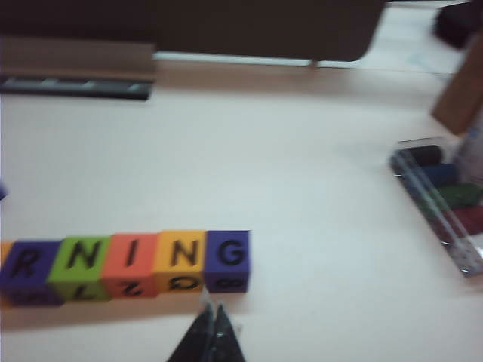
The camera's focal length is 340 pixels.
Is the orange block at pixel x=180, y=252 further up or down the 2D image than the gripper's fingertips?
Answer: Up.
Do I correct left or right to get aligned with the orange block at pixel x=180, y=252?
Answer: Left.
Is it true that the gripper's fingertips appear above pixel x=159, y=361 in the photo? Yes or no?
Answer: Yes.
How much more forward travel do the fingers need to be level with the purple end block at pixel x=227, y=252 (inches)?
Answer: 8.4 inches.
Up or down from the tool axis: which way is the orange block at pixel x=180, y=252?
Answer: Down.
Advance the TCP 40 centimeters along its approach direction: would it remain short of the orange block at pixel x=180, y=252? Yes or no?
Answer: No.
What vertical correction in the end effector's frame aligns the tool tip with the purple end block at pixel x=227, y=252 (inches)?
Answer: Down 7.1 inches.
